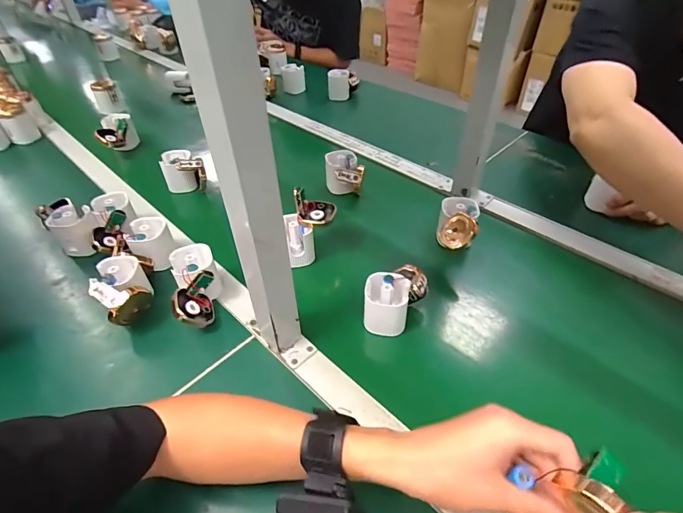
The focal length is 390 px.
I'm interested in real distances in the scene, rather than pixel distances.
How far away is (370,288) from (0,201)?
1056 millimetres

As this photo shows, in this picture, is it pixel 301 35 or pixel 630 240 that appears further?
pixel 301 35

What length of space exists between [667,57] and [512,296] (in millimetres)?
548

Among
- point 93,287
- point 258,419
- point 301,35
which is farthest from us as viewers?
point 301,35

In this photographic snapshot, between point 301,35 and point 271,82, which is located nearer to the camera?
point 271,82

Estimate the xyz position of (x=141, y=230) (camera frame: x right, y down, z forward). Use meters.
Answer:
(-0.292, -0.038, 0.569)

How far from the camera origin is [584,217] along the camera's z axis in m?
0.739

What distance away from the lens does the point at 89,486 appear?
0.948 ft

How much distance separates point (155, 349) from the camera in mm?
531

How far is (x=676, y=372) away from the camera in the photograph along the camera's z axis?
1.607 ft

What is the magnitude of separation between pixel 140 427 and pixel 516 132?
0.964 metres

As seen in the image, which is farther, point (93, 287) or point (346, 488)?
point (93, 287)

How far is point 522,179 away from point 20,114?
1185 mm

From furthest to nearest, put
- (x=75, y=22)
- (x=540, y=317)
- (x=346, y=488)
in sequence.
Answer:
(x=75, y=22), (x=540, y=317), (x=346, y=488)

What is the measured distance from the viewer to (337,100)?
1.119 metres

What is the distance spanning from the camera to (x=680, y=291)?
56.5 centimetres

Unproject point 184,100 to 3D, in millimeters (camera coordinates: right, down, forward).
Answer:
(-470, -464, 1160)

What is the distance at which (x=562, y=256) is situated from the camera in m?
0.582

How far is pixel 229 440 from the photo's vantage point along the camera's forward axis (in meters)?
0.334

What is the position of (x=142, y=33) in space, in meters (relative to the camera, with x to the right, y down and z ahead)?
(-0.824, -0.925, 1.612)

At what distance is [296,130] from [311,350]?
0.680 metres

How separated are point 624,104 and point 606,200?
17.6cm

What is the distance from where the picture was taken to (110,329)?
1.118 m
